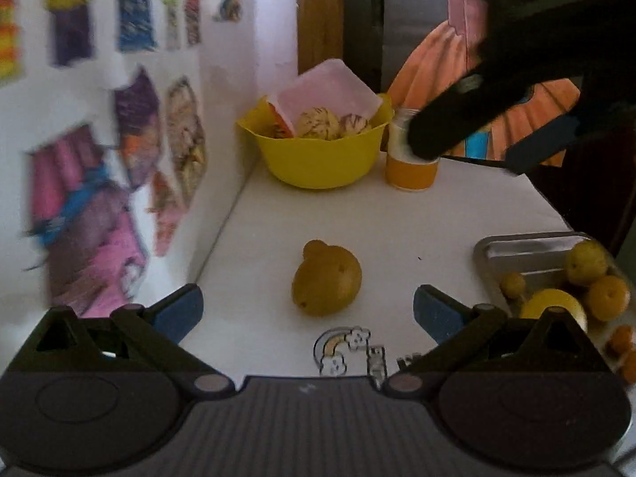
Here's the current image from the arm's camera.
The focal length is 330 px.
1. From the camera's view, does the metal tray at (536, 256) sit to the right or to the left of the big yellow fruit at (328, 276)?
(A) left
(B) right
B
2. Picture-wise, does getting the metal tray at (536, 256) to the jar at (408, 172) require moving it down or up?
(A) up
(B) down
A
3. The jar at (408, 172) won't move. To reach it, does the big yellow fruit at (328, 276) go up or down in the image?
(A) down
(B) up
B
